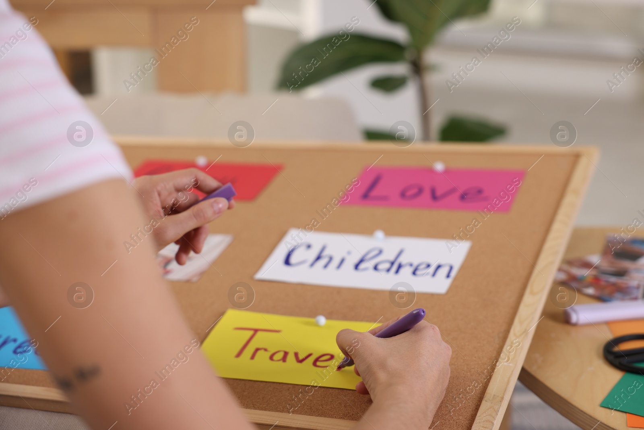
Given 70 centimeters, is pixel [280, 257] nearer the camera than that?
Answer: No.
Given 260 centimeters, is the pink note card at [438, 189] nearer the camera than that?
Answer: Yes.
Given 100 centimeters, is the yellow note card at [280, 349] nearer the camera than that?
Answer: Yes.
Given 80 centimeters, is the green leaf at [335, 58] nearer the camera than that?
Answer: No.
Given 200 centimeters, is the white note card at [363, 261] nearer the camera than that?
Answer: Yes.
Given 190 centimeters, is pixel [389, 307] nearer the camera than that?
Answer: Yes.
